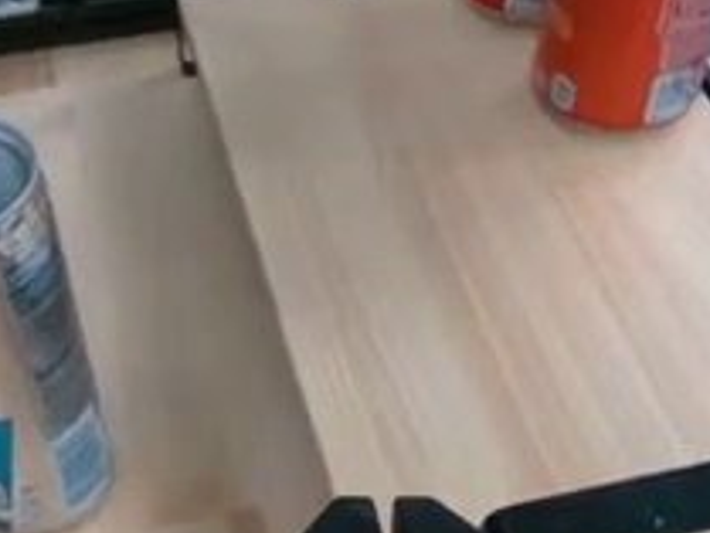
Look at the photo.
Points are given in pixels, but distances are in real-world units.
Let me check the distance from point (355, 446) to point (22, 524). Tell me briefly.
Around 11.4 cm.
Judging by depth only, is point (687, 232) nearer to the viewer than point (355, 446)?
Nope.
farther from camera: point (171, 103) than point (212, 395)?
Yep.
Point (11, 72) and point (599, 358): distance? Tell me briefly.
About 34.1 cm apart.
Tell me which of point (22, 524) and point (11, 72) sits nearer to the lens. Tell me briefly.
Point (22, 524) is in front.
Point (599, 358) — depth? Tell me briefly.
Close to 36.0 cm.
